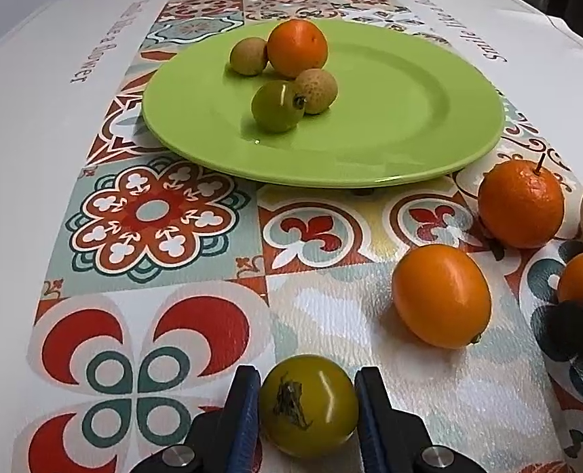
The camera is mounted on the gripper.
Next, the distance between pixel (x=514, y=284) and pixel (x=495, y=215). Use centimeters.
3.1 centimeters
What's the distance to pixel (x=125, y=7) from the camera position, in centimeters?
48.5 centimeters
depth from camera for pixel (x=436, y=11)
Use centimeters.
44.3 centimeters
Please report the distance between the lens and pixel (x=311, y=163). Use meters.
0.184 meters
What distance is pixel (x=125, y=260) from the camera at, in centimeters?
17.0 centimeters
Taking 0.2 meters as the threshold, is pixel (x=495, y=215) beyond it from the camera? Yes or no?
no
